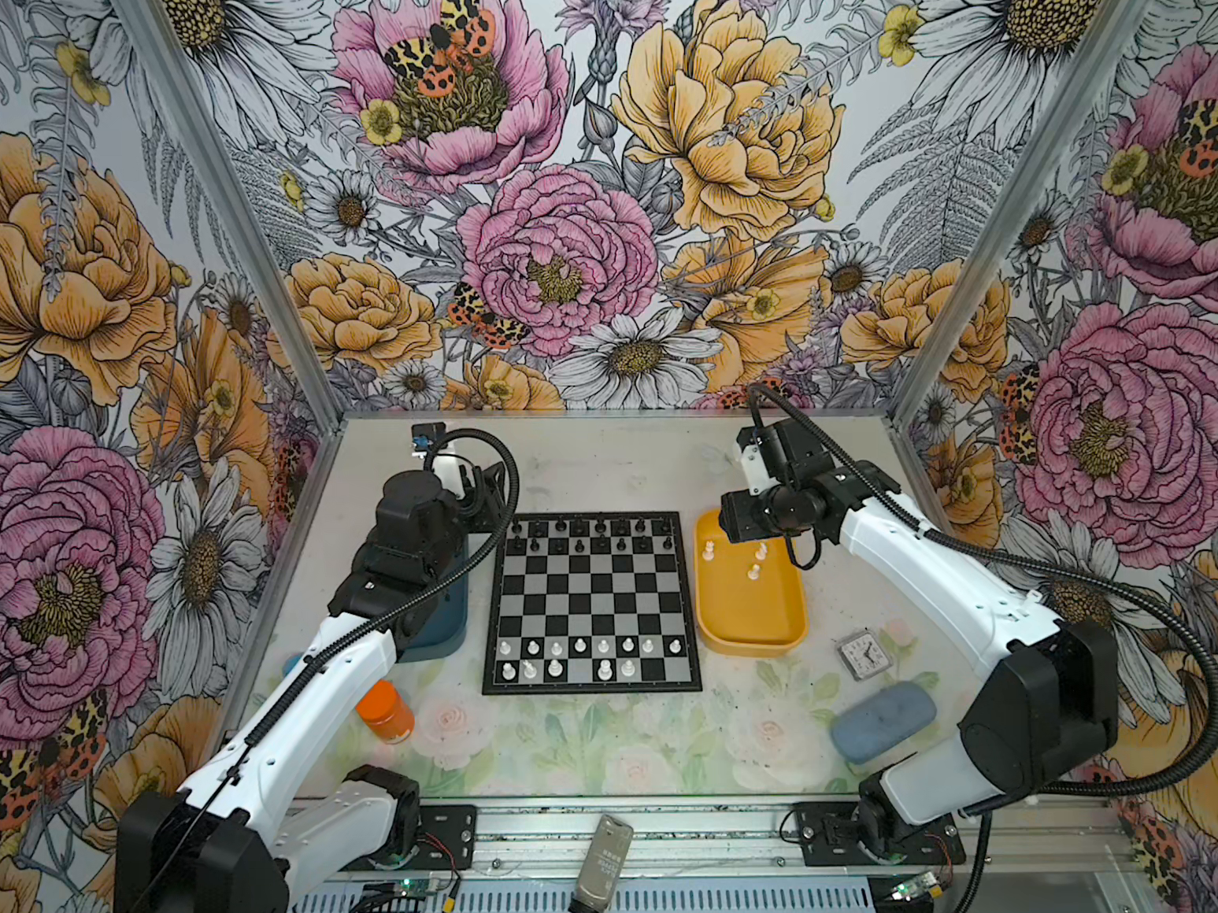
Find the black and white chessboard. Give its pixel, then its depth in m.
(607, 608), 0.936 m
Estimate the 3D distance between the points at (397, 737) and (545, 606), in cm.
27.3
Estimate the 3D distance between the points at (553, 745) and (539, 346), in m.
0.69
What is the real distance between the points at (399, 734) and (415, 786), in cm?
13.5
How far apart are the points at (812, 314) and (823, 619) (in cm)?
54.9
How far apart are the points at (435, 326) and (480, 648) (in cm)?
58.8
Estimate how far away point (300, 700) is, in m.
0.47
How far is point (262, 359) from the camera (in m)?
1.03
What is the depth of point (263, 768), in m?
0.43
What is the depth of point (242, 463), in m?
0.97
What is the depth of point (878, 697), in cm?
86.8
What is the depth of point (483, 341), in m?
1.14
